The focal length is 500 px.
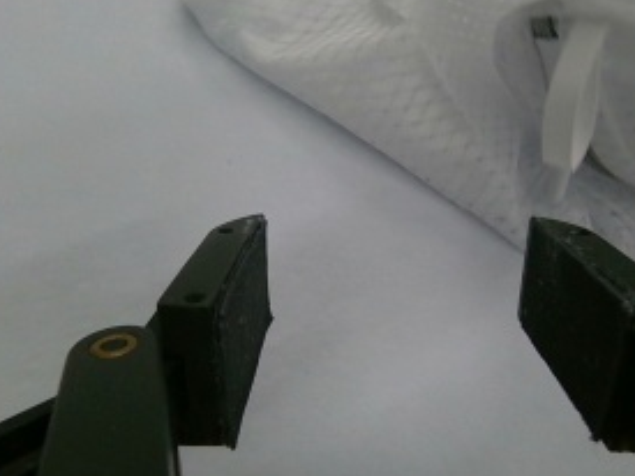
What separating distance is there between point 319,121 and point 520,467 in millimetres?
141

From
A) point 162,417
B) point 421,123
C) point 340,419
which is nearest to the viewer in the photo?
point 162,417

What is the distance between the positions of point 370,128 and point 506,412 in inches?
4.40

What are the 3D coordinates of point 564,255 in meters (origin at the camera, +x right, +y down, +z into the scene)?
(0.044, 0.003, 0.086)

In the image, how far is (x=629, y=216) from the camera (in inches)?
7.77

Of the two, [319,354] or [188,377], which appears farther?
[319,354]

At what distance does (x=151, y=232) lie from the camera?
0.532 ft

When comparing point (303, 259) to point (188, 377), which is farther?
point (303, 259)

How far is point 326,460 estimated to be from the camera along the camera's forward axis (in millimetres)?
143

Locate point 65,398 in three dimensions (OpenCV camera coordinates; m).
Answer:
(-0.030, 0.019, 0.062)

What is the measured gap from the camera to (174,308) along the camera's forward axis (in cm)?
7.3

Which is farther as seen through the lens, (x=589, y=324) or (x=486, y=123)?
(x=486, y=123)

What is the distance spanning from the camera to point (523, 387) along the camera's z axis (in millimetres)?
163

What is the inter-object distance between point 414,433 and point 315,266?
6.1 centimetres

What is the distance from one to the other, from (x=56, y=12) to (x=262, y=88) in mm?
81

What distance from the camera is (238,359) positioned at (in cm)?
8.2

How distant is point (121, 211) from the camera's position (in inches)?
6.44

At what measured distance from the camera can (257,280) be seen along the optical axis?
9.7cm

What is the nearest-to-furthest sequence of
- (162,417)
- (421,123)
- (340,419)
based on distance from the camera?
(162,417), (340,419), (421,123)

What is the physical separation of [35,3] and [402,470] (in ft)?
0.688

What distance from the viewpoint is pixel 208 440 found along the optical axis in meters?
0.077

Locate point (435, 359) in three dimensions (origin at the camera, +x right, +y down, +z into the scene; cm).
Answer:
(3.9, 4.0, 16.2)

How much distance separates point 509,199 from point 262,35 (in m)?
0.118
